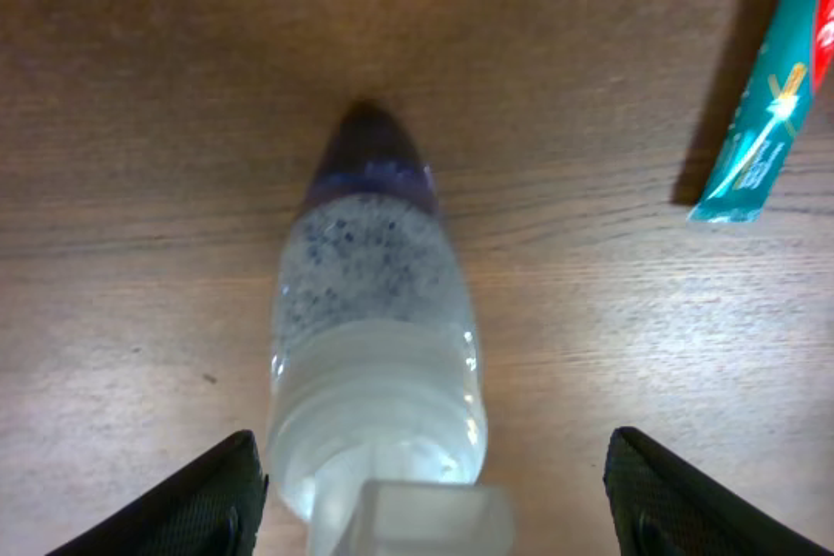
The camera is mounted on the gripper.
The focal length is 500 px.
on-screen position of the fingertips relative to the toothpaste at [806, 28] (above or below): below
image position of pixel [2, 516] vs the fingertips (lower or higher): lower
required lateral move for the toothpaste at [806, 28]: right
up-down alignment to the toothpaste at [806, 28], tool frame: up 7.4 cm
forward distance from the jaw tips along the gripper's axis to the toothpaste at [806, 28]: 11.7 cm
